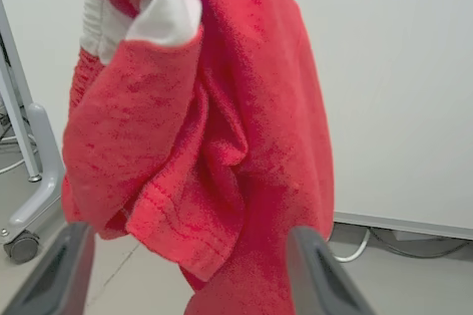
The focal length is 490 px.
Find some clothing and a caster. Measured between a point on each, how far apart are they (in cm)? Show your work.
Clothing: pixel (196, 130), depth ≈ 15.2 cm
Caster: pixel (23, 249), depth ≈ 90.8 cm
Gap in the image plane ≈ 33.0 cm
Depth gap = 90.8 − 15.2 = 75.6 cm
Total distance = √(gap in the image plane² + depth gap²) = √(33.0² + 75.6²) = 82.5 cm
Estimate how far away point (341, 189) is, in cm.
77.7
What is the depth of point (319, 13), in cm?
63.6
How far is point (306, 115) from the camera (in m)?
0.162
